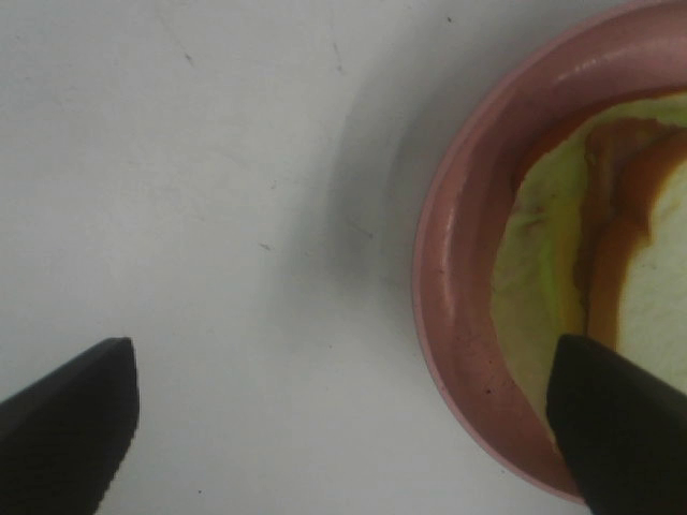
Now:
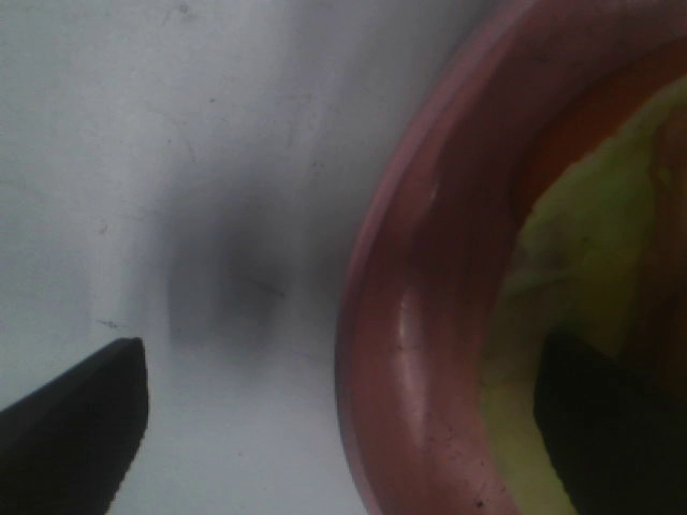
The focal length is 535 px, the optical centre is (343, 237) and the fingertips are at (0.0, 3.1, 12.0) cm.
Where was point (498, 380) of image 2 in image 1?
[503, 286]
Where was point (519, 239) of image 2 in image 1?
[516, 195]
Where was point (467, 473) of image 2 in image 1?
[480, 368]
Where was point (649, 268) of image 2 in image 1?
[587, 207]
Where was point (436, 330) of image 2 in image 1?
[464, 257]
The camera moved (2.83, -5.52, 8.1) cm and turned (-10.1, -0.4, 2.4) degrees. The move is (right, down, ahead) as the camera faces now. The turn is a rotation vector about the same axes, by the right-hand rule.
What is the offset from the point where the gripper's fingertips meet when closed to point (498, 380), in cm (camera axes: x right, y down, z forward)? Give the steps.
In image 1: (503, 286)
Lens distortion: small
Without the rotation = (503, 286) rotated by (10.1, 0.4, -2.4) degrees = (507, 185)
Disparity in y = 185 - 380 = -195 px
Pixels from centre = 185 - 237 = -52 px
Depth = (focal length * move down - pixels from centre * move ahead) / disparity = (535 * (-5.52) - (-52) * 8.1) / (-195) = (-2953.2 - (-421.2)) / (-195) = -2532 / (-195) = 13.0 cm
Right of the camera = (x - centre x) * depth / focal length = (498 - 343) * 13.0 / 535 = 3.8 cm
Down from the camera = (y - centre y) * depth / focal length = (380 - 237) * 13.0 / 535 = 3.5 cm
Offset = (right, down, depth) - fingertips = (3.8, 3.5, 13.0) - (0.0, 3.1, 12.0) = (3.8, 0.4, 1.0) cm
Between the fingers? maybe
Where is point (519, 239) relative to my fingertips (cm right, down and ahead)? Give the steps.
In image 1: (516, 195)
Lens distortion: small
Without the rotation = (516, 195) rotated by (10.1, 0.4, -2.4) degrees = (522, 90)
Disparity in y = 90 - 239 = -149 px
Pixels from centre = 90 - 237 = -147 px
Depth = (focal length * move down - pixels from centre * move ahead) / disparity = (535 * (-5.52) - (-147) * 8.1) / (-149) = (-2953.2 - (-1190.7)) / (-149) = -1762.5 / (-149) = 11.8 cm
Right of the camera = (x - centre x) * depth / focal length = (519 - 343) * 11.8 / 535 = 3.9 cm
Down from the camera = (y - centre y) * depth / focal length = (239 - 237) * 11.8 / 535 = 0.0 cm
Offset = (right, down, depth) - fingertips = (3.9, 0.0, 11.8) - (0.0, 3.1, 12.0) = (3.9, -3.1, -0.2) cm
Between the fingers? no
